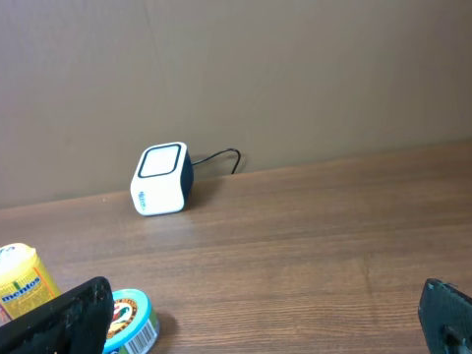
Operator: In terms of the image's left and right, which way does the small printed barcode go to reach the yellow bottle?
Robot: left
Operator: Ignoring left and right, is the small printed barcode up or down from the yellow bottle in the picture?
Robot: down
